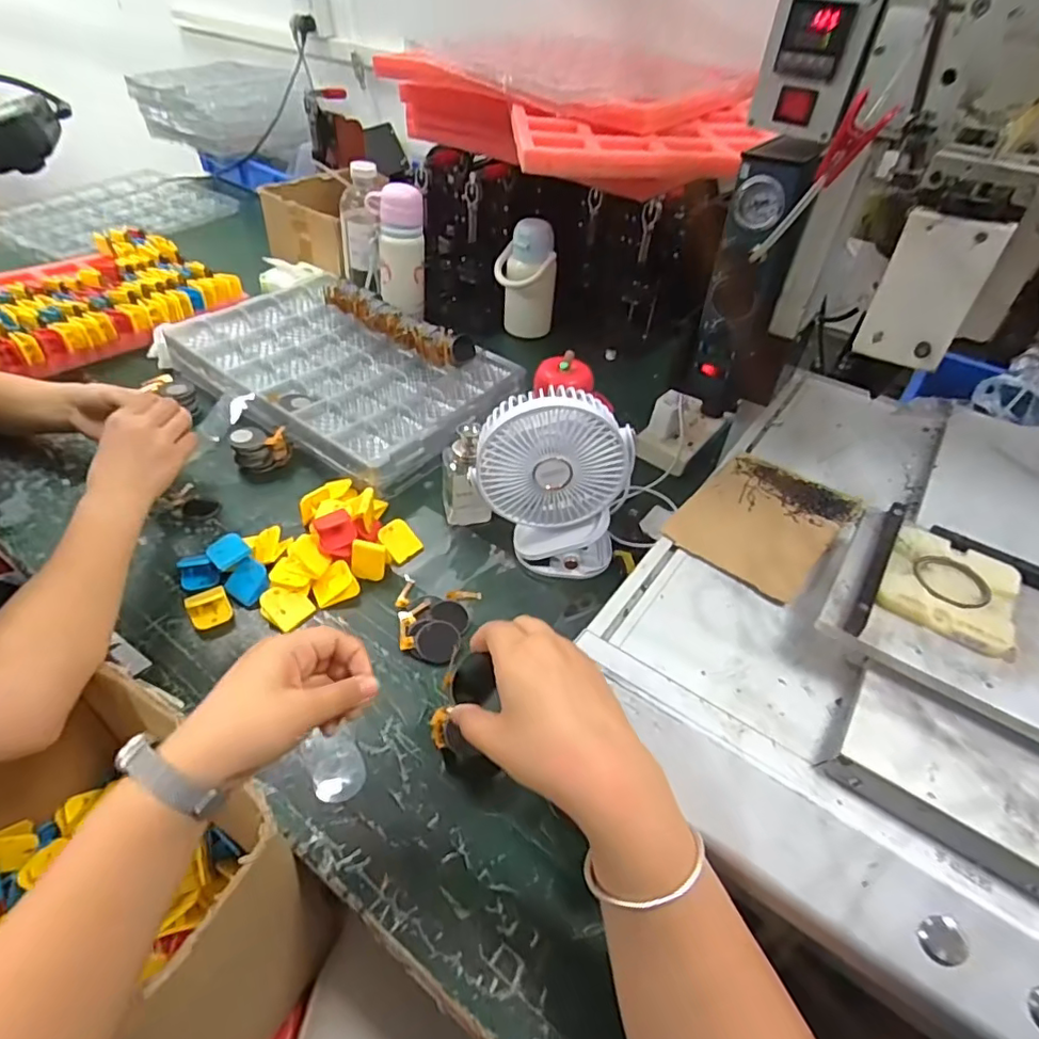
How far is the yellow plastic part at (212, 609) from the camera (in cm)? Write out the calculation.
Endpoints: (188, 618), (231, 602)
Physical size ≈ 4.4 cm
Size in pixels = √((231 − 188)² + (618 − 602)²) = 46 px
Focal length ≈ 600 px
Depth = focal length × physical size ÷ size in pixels = 600 × 4.4 ÷ 46 = 57.4 cm
